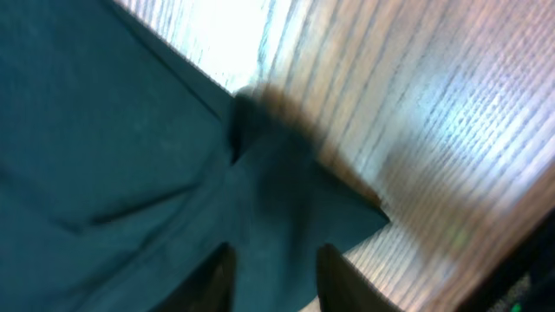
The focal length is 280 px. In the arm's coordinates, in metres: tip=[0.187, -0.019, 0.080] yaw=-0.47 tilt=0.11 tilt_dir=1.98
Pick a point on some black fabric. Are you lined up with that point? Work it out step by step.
Black fabric: at (154, 172)
Spot straight below the gripper: (287, 161)
Gap right in the picture ≈ -0.091 m
Gap up in the picture ≈ -0.014 m
Picture right, in the arm's axes = (cos(yaw), sin(yaw)) = (cos(-0.47), sin(-0.47)) = (0.892, -0.453)
Picture up, in the arm's axes = (-sin(yaw), cos(yaw)) = (0.453, 0.892)
Move = gap right × picture right + gap up × picture up = -0.091 × (0.892, -0.453) + (-0.014) × (0.453, 0.892) = (-0.088, 0.029) m
New position = tip + move = (0.187, -0.019) + (-0.088, 0.029) = (0.099, 0.010) m
Distance to move = √((-0.088)² + 0.029²) = 0.093 m
Lined up (within 0.02 m)? 0.093 ≥ 0.02, so no
